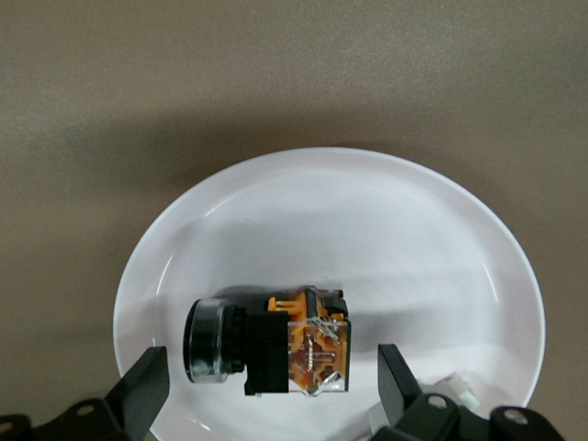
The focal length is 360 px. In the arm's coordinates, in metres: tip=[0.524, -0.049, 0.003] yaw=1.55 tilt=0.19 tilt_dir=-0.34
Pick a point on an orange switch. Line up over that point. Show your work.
Orange switch: at (270, 342)
Where the gripper would land: (272, 351)
Gap right in the picture ~ 0.003 m
Gap up in the picture ~ 0.018 m
Picture right, in the arm's axes = (cos(yaw), sin(yaw)) = (cos(1.55), sin(1.55)) = (0.021, 1.000)
Picture up, in the arm's axes = (-sin(yaw), cos(yaw)) = (-1.000, 0.021)
Move = gap right * picture right + gap up * picture up = 0.003 * (0.021, 1.000) + 0.018 * (-1.000, 0.021) = (-0.018, 0.003) m
New position = tip + move = (0.524, -0.049) + (-0.018, 0.003) = (0.506, -0.046) m
Length of the move = sqrt((-0.018)**2 + 0.003**2) = 0.018 m
Lined up to begin with (within 0.02 m)? 0.018 < 0.02, so yes
